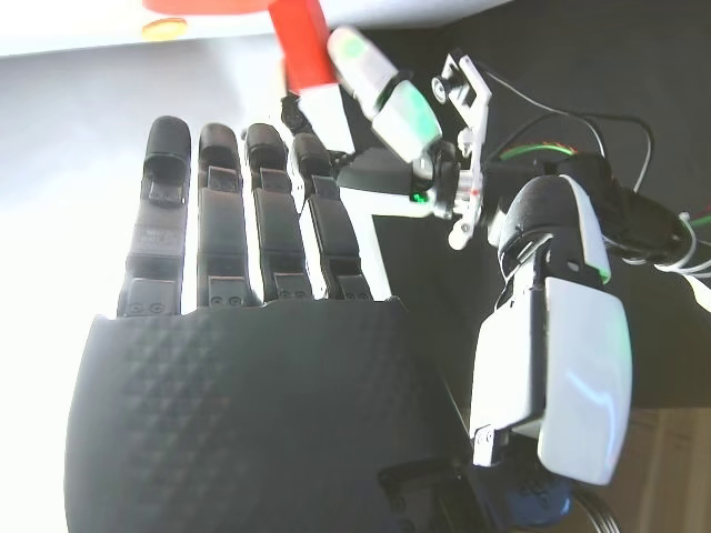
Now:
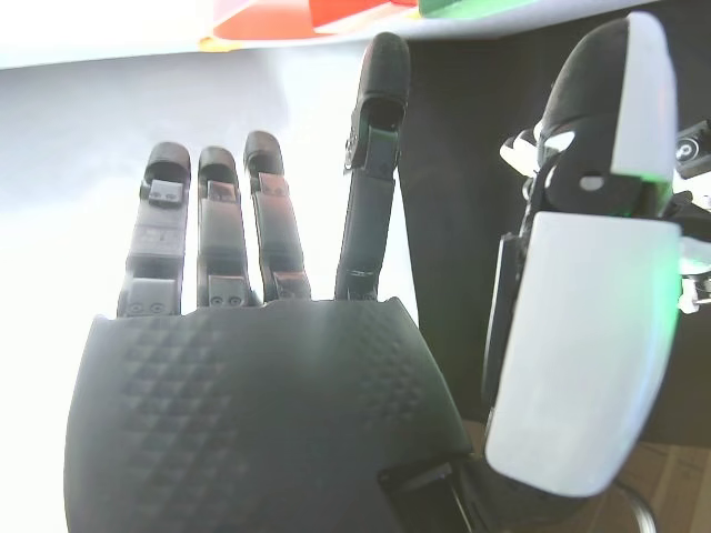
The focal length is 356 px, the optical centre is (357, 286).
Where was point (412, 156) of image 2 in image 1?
[368, 145]
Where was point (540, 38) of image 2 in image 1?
[478, 25]
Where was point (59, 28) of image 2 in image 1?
out of view
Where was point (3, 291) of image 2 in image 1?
out of view
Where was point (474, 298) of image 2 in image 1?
[444, 283]
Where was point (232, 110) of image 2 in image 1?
[183, 104]
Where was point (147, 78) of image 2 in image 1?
[92, 74]
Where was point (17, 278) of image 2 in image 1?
out of view
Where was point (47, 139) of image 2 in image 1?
out of view
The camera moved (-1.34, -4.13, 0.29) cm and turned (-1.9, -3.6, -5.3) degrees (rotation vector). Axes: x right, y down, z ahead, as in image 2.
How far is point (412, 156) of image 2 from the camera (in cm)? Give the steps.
Match in image 1: (368, 145)
Lens distortion: small
Without the rotation = (368, 145) rotated by (1.9, 3.6, 5.3) degrees = (405, 133)
Shift in y = 133 - 156 = -23 px
Pixels from centre = 133 - 286 = -153 px
Depth = (focal length * move down - pixels from centre * move ahead) / shift = (356 * (-4.13) - (-153) * 0.29) / (-23) = (-1470.28 - (-44.37)) / (-23) = -1425.91 / (-23) = 62.0 cm
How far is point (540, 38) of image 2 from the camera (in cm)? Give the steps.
Match in image 1: (478, 25)
Lens distortion: too large to triangulate
Estimated depth ~ 58.2 cm
